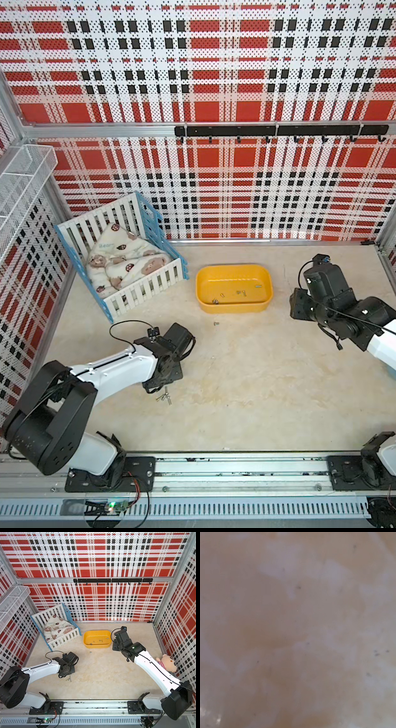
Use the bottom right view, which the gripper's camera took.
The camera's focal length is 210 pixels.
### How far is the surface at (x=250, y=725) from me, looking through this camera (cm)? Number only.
9.1

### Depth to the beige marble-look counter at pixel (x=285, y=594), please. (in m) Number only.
0.089

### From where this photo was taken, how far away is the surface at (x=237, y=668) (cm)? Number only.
8.9

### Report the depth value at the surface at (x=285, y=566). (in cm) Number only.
8.8

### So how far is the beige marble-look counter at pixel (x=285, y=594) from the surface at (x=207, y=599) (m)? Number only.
0.032

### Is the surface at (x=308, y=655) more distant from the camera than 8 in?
No

